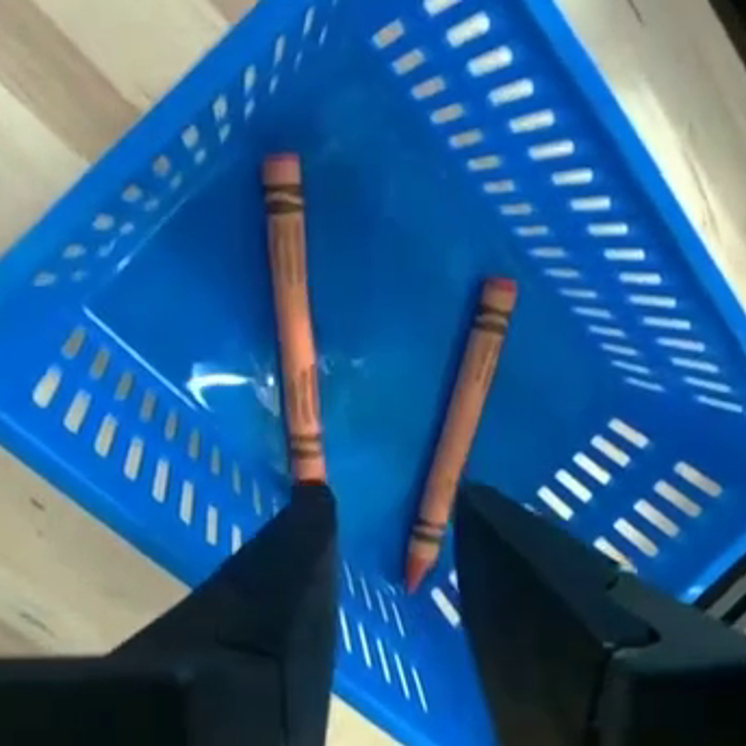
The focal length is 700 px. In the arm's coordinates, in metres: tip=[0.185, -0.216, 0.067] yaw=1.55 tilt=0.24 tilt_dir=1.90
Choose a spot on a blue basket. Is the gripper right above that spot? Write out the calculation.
Blue basket: at (369, 326)
Spot straight below the gripper: (320, 390)
Offset right in the picture ≈ 0.015 m
Offset up in the picture ≈ 0.014 m
Picture right, in the arm's axes = (cos(yaw), sin(yaw)) = (cos(1.55), sin(1.55)) = (0.021, 1.000)
Picture up, in the arm's axes = (-sin(yaw), cos(yaw)) = (-1.000, 0.021)
Move = offset right × picture right + offset up × picture up = 0.015 × (0.021, 1.000) + 0.014 × (-1.000, 0.021) = (-0.014, 0.015) m
Goal = tip + move = (0.185, -0.216) + (-0.014, 0.015) = (0.171, -0.201) m
Length of the move = √((-0.014)² + 0.015²) = 0.021 m
Lined up (within 0.02 m)? 0.021 ≥ 0.02, so no
